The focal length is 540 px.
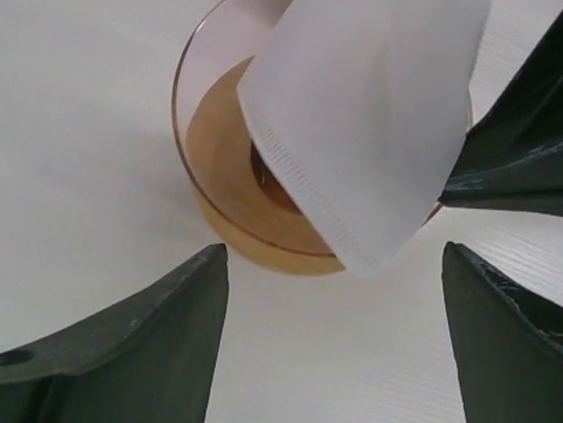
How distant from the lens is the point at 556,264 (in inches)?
16.09

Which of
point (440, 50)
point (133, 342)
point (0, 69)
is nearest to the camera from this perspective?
point (133, 342)

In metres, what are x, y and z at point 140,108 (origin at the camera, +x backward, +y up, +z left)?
(-0.417, 0.078, 0.105)

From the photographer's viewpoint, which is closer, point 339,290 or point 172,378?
point 172,378

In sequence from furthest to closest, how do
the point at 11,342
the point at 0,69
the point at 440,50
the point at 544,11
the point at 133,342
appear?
the point at 544,11
the point at 0,69
the point at 11,342
the point at 440,50
the point at 133,342

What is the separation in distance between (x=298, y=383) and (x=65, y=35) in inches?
12.32

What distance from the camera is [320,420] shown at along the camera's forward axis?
382 millimetres

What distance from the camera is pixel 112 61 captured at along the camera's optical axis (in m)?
0.423

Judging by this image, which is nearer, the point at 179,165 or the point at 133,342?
the point at 133,342

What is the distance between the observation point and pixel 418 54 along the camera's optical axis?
0.163 metres

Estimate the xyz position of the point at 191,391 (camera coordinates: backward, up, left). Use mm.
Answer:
(-118, -38, 19)

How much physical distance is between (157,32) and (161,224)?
152mm

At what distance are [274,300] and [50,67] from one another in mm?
242

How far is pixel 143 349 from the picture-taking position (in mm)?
91

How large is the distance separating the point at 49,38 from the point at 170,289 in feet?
1.234

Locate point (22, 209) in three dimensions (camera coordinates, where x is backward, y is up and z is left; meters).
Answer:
(-0.401, 0.002, 0.181)

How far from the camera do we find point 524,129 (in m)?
0.145

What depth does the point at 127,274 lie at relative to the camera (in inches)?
15.57

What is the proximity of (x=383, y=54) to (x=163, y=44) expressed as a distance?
11.85 inches

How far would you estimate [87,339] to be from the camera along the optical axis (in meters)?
0.089

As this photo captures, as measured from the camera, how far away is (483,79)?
0.433m

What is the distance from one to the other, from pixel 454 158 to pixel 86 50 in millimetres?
343
